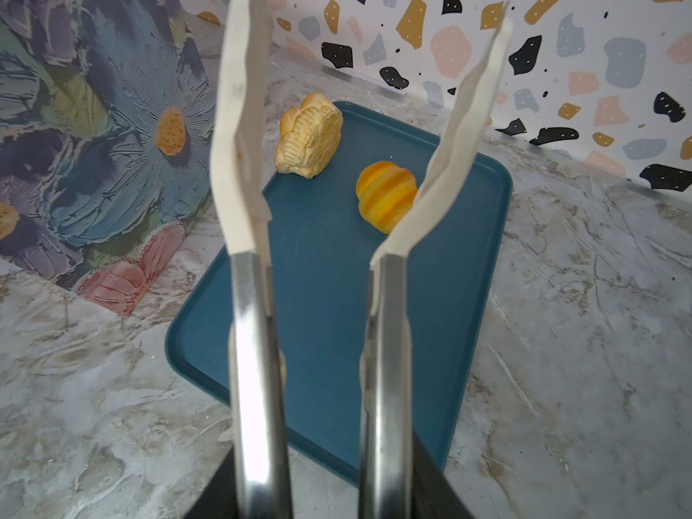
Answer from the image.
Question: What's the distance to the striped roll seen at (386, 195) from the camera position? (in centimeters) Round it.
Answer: About 30 centimeters

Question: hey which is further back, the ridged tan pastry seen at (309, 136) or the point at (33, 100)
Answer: The ridged tan pastry seen at (309, 136)

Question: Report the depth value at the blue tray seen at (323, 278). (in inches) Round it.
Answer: About 12 inches

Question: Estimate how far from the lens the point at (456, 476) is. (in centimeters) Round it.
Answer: About 26 centimeters

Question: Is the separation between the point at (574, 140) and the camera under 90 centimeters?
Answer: Yep

